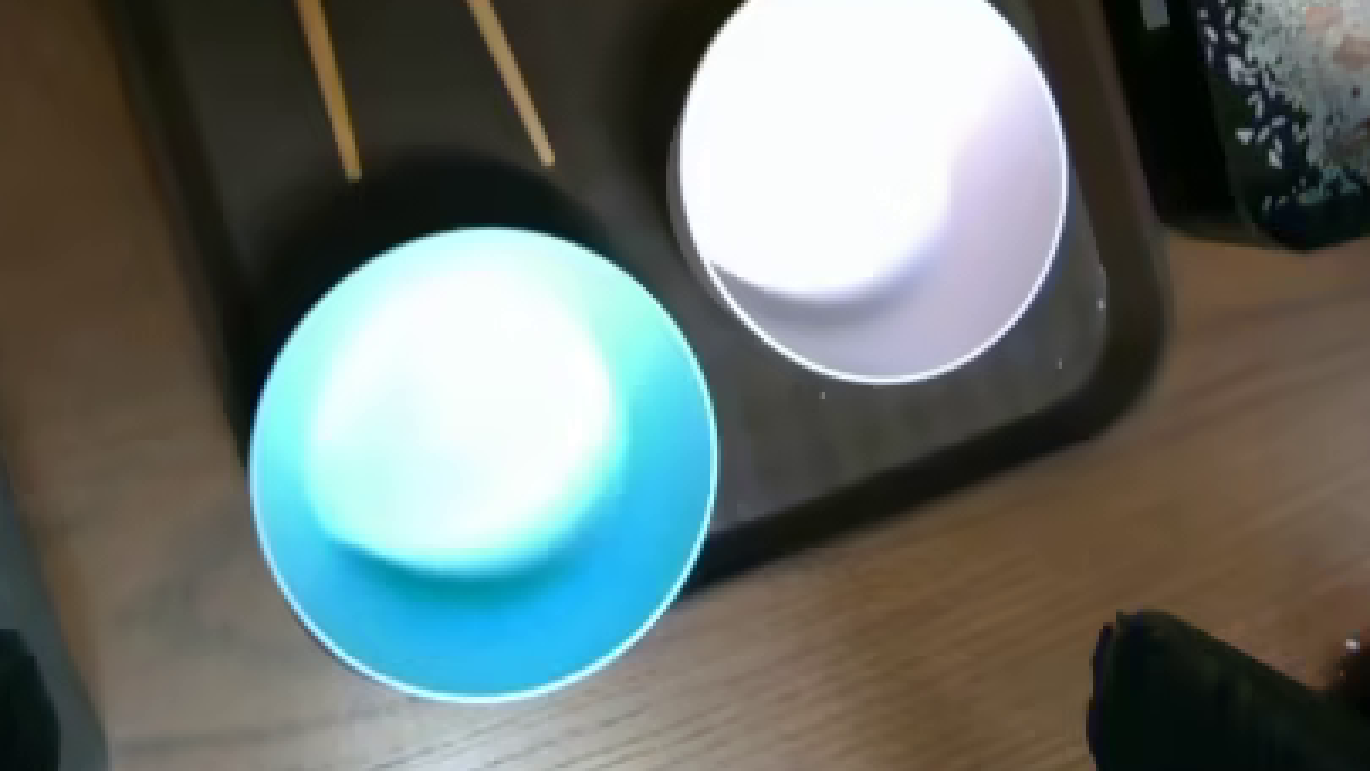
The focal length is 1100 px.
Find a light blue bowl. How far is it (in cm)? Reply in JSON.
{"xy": [468, 627], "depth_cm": 30.3}
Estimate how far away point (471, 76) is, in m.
0.328
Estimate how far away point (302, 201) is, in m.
0.316
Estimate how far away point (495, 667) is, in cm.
28.6
